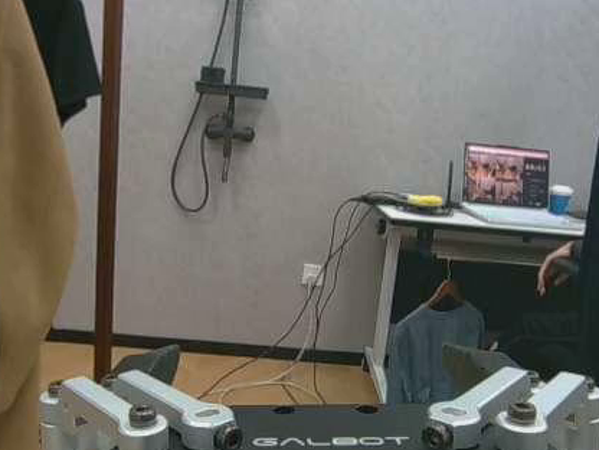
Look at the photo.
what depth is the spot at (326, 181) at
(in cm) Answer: 231.9 cm.
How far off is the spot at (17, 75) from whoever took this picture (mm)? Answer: Roughly 743 mm.
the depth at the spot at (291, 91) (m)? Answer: I'd say 2.250 m.
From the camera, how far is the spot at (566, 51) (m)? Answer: It's 2.277 m away.
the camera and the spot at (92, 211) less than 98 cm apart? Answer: no
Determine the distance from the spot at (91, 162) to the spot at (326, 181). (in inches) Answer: Best guess: 37.4 in.
